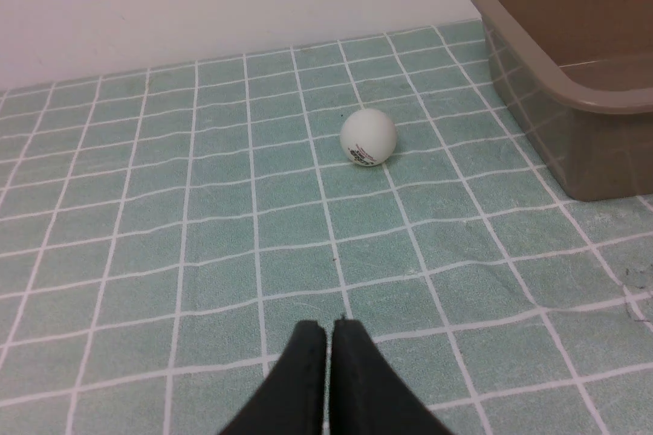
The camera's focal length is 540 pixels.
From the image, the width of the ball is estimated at thirty-seven millimetres.
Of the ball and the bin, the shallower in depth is the bin.
